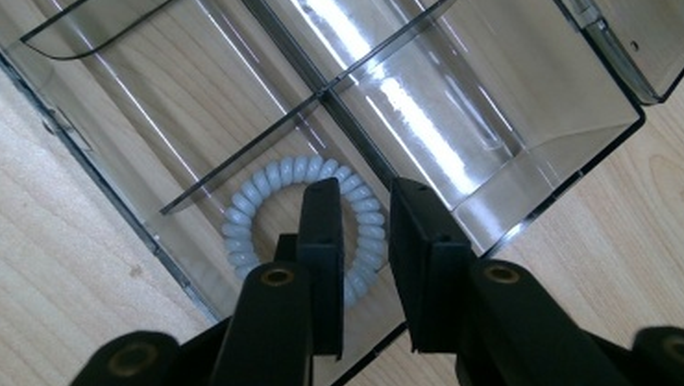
Measure how far the spot at [466, 167] and the spot at [128, 102] are from each other.
(A) 12.2cm
(B) 26.2cm

A

Measure how far the spot at [152, 215] and the spot at [272, 228] are from each other.
(A) 0.4cm
(B) 1.9cm
(C) 0.9cm
(D) 4.0cm

D

Measure how far the spot at [599, 30] and the spot at [444, 181] are from each other.
(A) 9.3cm
(B) 13.0cm
(C) 18.3cm
(D) 6.6cm

D

Estimate the extra distance from the camera to the spot at [466, 167] compared with the spot at [128, 102].
(A) 1.0cm
(B) 2.1cm
(C) 0.4cm
(D) 4.5cm

B

